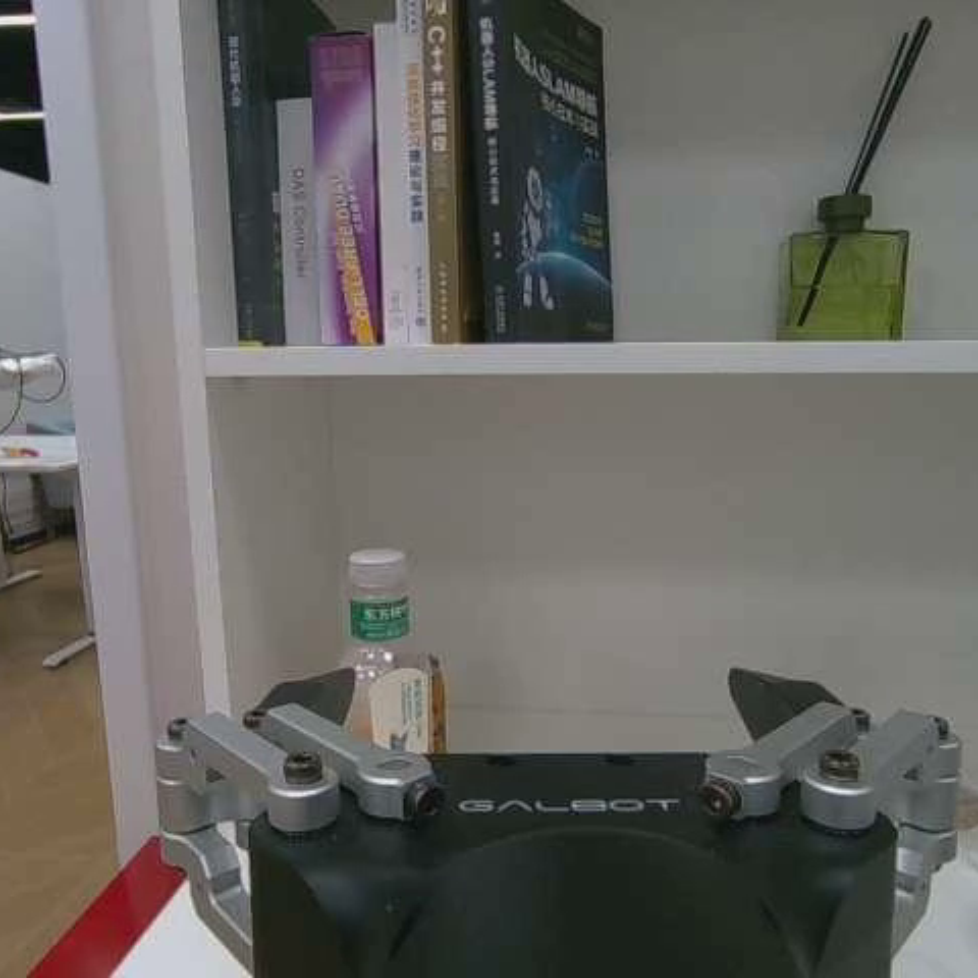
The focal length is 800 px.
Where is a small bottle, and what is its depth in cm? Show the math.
Location: (846, 265)
Endpoints: (789, 264), (905, 272)
Span in pixels = sqrt((905 - 789)**2 + (272 - 264)**2) = 116 px
True span ~ 8.9 cm
Depth = focal length * true span / span in pixels = 800 * 8.9 / 116 = 61.4 cm
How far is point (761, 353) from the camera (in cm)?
46.4
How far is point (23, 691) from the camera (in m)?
2.711
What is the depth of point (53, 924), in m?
1.550
